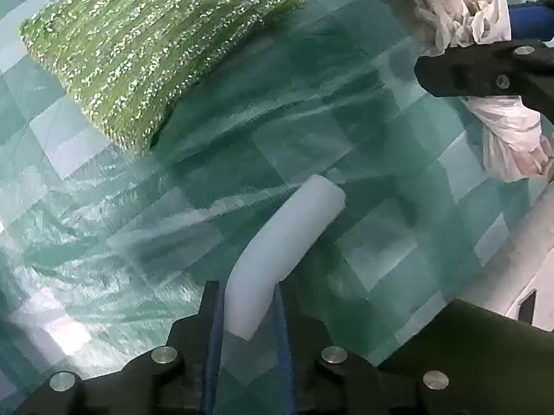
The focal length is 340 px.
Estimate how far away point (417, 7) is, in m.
0.084
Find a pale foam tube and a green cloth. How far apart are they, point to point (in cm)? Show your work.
Pale foam tube: at (297, 223), depth ~ 12.2 cm
Green cloth: at (160, 11), depth ~ 11.3 cm
Difference across the image ~ 9.8 cm
Depth difference = 12.2 - 11.3 = 0.9 cm
Total distance = sqrt(difference across the image**2 + depth difference**2) = sqrt(9.8**2 + 0.9**2) = 9.8 cm
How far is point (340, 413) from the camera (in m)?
0.062
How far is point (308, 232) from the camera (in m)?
0.123
